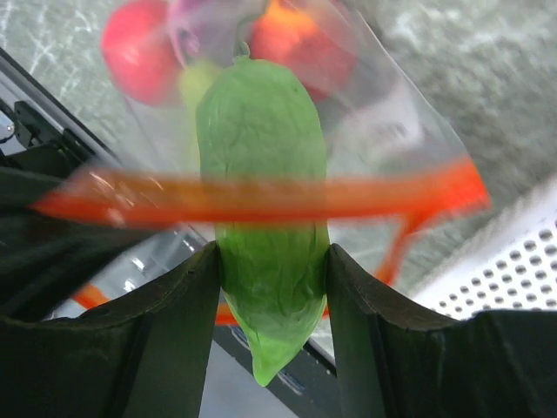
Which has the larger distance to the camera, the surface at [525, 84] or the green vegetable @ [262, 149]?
the surface at [525, 84]

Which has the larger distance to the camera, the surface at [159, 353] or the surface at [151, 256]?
the surface at [151, 256]

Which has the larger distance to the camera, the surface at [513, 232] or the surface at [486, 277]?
the surface at [486, 277]

